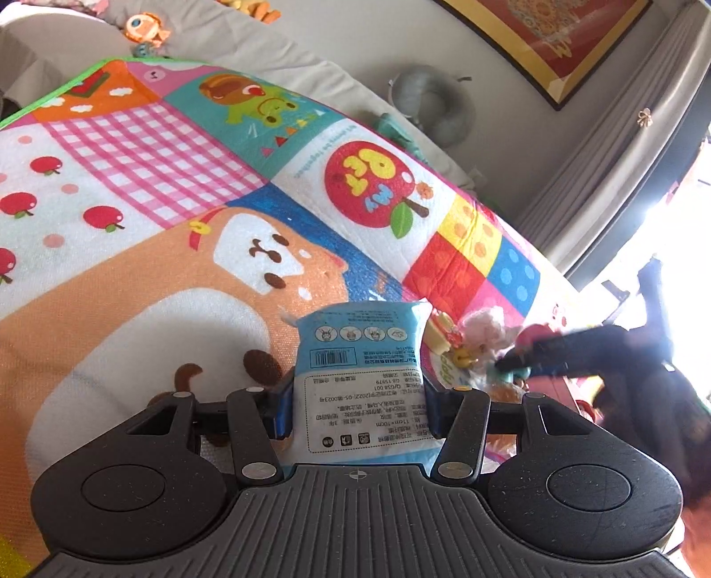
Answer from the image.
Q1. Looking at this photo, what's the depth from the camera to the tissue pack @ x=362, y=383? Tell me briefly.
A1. The tissue pack @ x=362, y=383 sits 0.110 metres from the camera.

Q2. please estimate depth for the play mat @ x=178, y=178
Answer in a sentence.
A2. The camera sees the play mat @ x=178, y=178 at a depth of 0.255 metres.

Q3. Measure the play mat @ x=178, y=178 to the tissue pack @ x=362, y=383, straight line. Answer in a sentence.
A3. The 3D distance between the play mat @ x=178, y=178 and the tissue pack @ x=362, y=383 comes to 0.255 metres.

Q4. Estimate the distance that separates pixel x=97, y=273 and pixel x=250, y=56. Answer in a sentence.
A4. A straight line from pixel x=97, y=273 to pixel x=250, y=56 would be 1.061 metres long.

